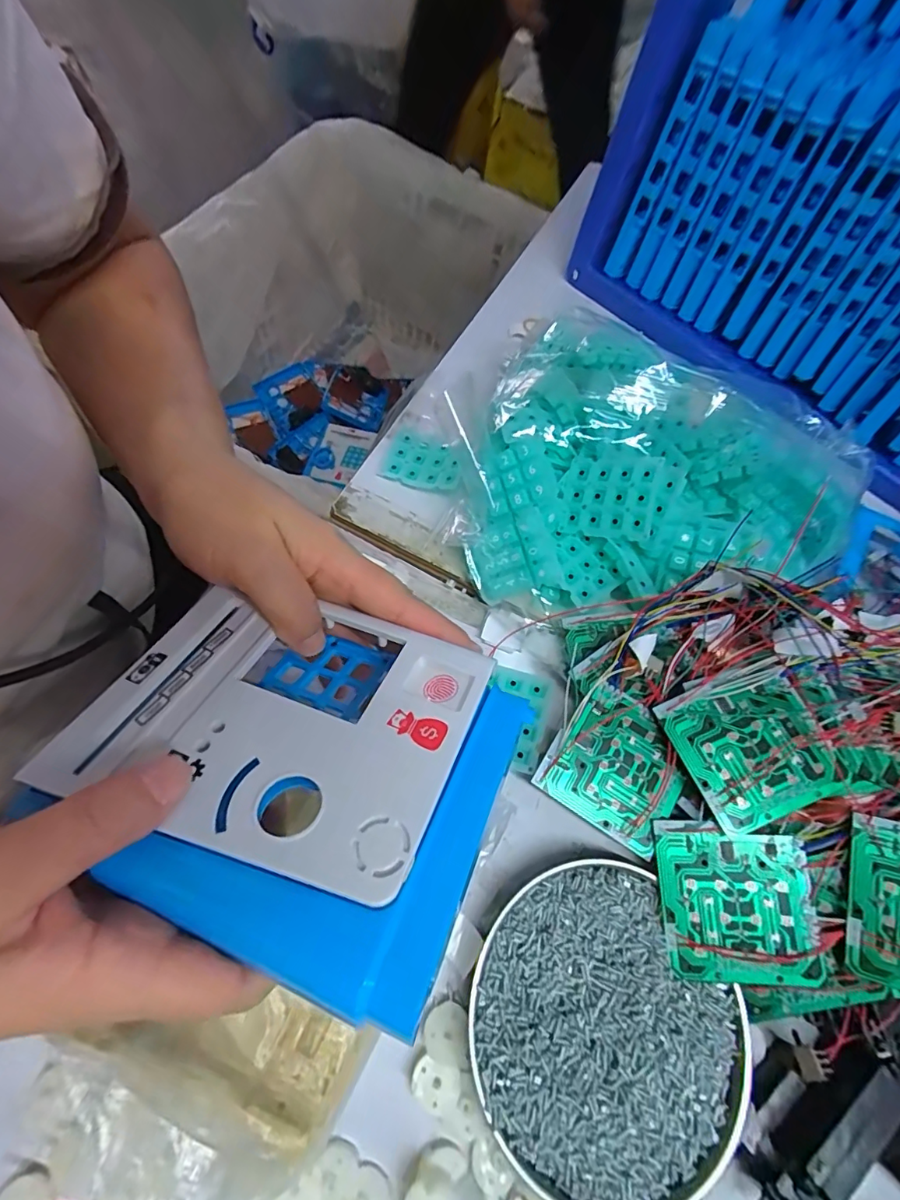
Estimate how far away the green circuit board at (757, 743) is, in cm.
27.1
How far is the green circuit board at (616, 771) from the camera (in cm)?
28.2
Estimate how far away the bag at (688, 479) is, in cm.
34.6
